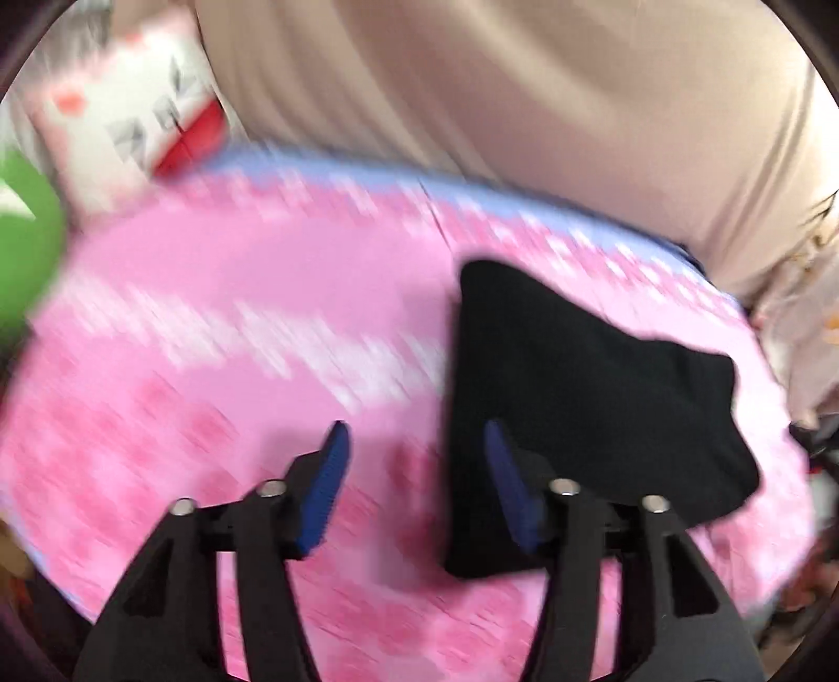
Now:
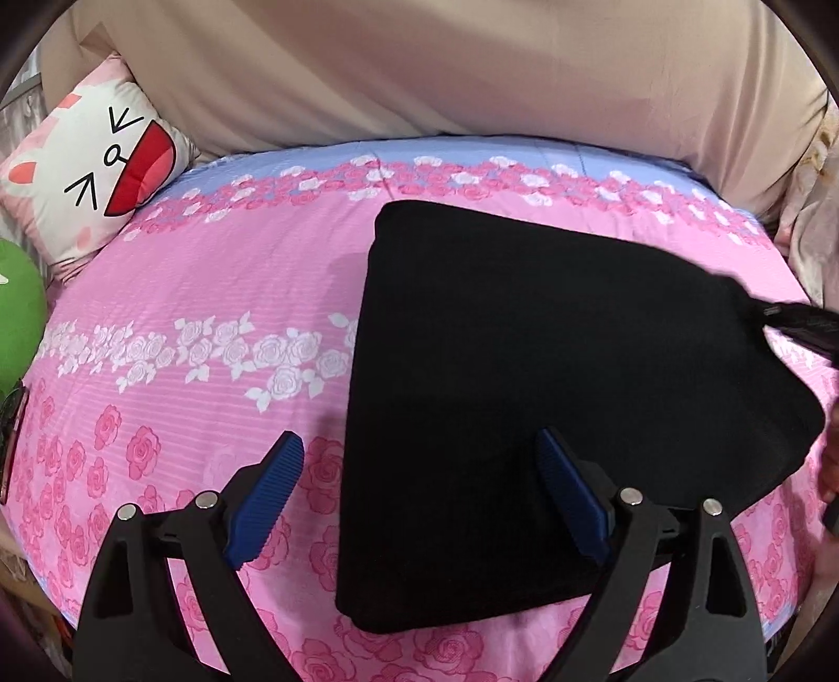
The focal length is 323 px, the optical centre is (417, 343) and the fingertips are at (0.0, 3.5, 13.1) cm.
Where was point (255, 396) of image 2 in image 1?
[341, 397]
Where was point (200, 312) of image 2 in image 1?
[266, 304]
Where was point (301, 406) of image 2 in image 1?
[390, 416]
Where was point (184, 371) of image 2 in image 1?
[258, 360]
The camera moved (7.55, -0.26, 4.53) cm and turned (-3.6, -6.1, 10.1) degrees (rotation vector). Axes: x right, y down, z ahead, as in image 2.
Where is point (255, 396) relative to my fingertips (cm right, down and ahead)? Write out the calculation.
Same point in image 1: (341, 397)
Lens distortion: too large to triangulate
Estimated depth ≈ 17.8 cm
Right of the camera ≈ -9.9 cm
Down from the camera ≈ 3.3 cm
From the fingertips = (right, down, depth) − fingertips = (-9.9, 3.3, 17.8) − (0.0, 3.5, 13.1) = (-9.9, -0.2, 4.7) cm
Would the fingertips close on that exact spot? no
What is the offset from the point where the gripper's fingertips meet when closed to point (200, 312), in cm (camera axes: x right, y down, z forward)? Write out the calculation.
Same point in image 1: (266, 304)
Lens distortion: too large to triangulate
Estimated depth ≈ 22.5 cm
Right of the camera ≈ -18.2 cm
Down from the camera ≈ -2.6 cm
From the fingertips = (right, down, depth) − fingertips = (-18.2, -2.6, 22.5) − (0.0, 3.5, 13.1) = (-18.2, -6.1, 9.4) cm
Would the fingertips close on that exact spot? no
